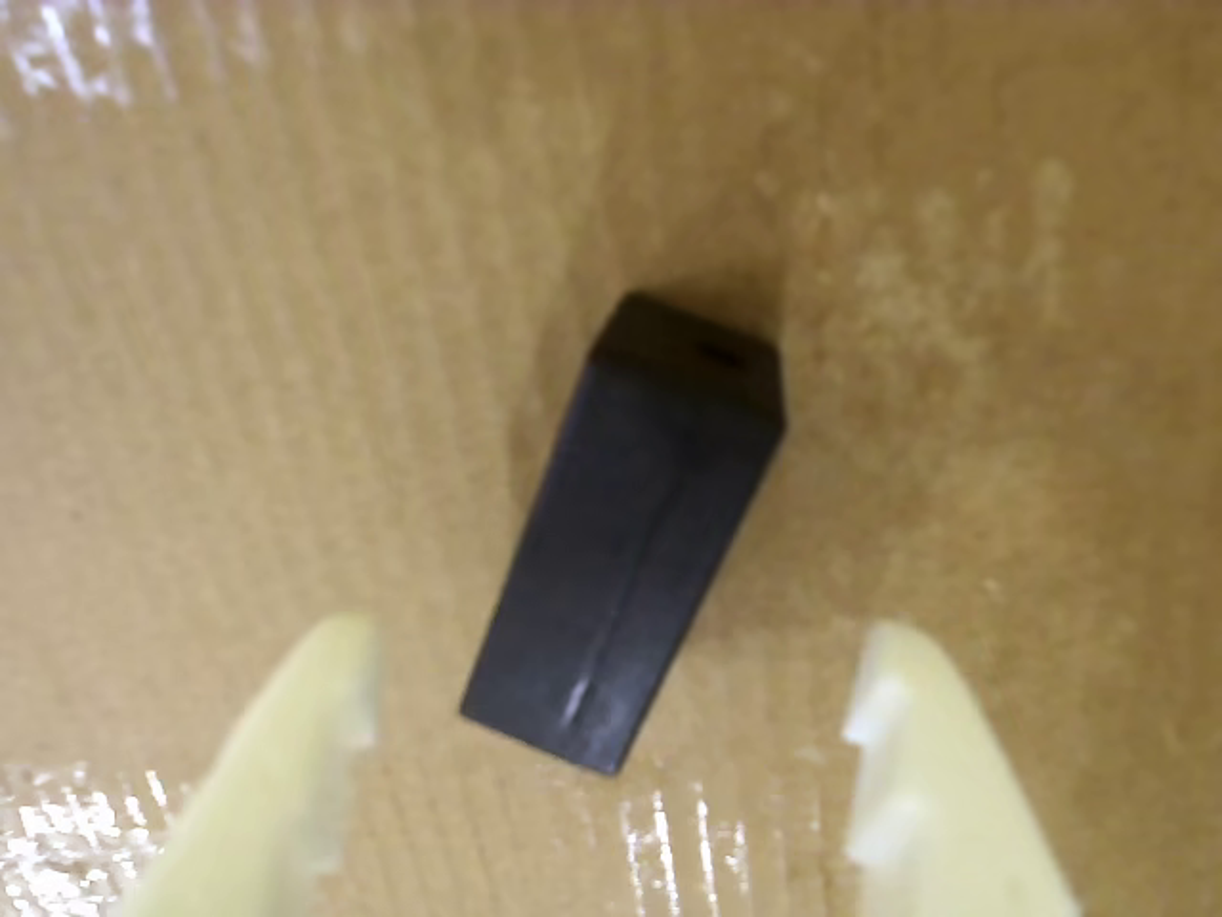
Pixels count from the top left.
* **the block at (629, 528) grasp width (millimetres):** 15
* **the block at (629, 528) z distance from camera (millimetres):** 122
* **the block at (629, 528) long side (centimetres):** 3.7
